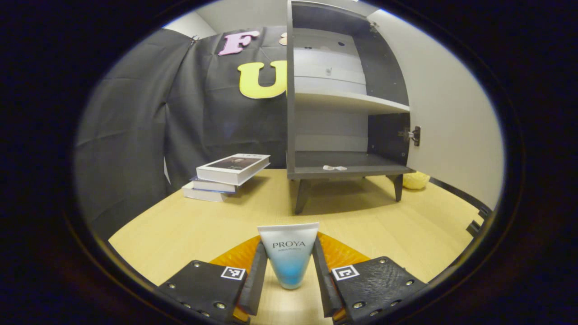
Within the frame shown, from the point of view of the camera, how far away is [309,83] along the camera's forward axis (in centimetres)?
42.7

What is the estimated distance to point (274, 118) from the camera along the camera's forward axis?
2.314 ft

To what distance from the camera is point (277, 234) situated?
0.109 metres

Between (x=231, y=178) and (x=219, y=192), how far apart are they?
9.5 cm

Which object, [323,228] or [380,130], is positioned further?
[380,130]

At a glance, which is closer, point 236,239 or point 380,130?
point 236,239

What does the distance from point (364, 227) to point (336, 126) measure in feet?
1.292

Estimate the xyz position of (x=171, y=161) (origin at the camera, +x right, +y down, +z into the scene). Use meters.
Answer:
(-0.727, -0.029, 0.695)

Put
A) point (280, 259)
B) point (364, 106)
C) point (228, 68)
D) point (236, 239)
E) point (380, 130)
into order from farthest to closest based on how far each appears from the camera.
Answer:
point (228, 68)
point (380, 130)
point (364, 106)
point (236, 239)
point (280, 259)

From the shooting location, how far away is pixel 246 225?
30.0 centimetres

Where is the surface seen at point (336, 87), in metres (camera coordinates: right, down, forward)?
(0.181, -0.326, 0.436)

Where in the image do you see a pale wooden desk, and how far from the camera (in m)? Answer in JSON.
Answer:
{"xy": [203, 221], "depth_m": 0.299}

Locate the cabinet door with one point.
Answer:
(451,122)

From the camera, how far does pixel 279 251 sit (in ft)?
0.344

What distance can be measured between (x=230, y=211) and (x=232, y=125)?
1.773ft

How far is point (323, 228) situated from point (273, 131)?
58.6 centimetres

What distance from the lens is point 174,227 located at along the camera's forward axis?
0.250 metres

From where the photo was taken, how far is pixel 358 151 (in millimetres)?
509

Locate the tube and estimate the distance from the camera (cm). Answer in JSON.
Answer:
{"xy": [289, 252], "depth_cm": 10.5}

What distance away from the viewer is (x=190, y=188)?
39.8 cm
